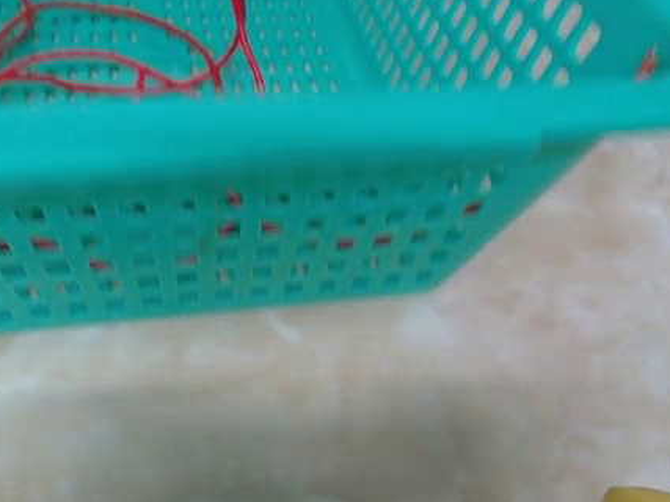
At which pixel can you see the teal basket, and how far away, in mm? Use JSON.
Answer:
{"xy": [261, 140], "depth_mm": 104}

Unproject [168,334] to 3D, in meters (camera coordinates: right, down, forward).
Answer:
(-0.053, 0.027, 0.194)

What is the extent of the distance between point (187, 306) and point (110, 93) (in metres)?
0.12

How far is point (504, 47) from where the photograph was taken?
0.21 m

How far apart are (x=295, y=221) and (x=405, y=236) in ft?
0.12

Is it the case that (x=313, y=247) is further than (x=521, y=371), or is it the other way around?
(x=521, y=371)

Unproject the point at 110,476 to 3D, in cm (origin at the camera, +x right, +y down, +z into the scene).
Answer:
(-6.2, 6.2, 16.2)

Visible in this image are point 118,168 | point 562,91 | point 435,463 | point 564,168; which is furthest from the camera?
point 435,463

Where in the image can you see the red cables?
(88, 57)

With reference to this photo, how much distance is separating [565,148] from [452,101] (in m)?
0.04

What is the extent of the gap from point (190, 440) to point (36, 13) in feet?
0.76

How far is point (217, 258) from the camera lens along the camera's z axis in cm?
16.0

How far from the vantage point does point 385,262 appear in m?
0.18

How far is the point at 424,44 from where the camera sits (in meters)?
0.25

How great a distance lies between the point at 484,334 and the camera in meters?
0.21

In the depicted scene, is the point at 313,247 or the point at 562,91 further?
the point at 313,247

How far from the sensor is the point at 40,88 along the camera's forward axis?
0.26 meters

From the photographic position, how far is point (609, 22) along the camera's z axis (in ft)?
0.55

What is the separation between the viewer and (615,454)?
0.19 meters
